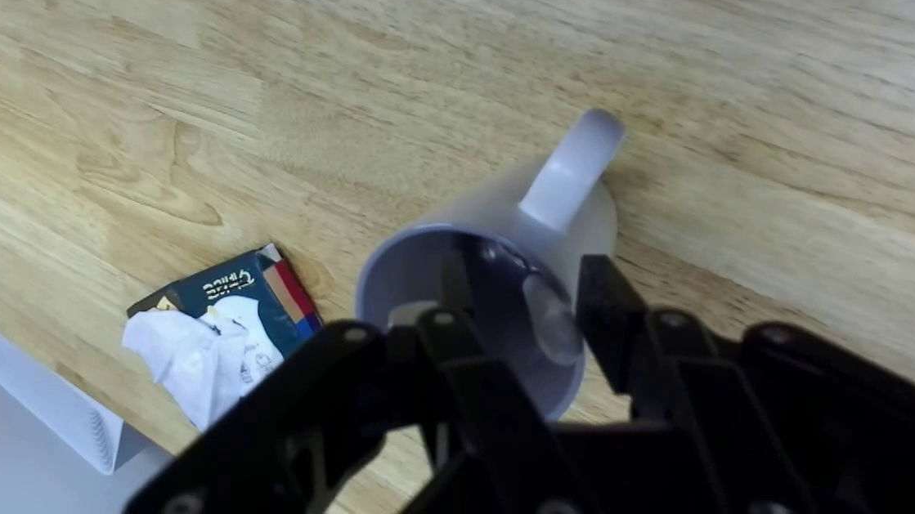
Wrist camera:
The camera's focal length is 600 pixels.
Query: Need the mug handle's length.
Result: 4.3 cm, roughly.
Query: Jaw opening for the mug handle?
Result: Best guess: 1.7 cm.
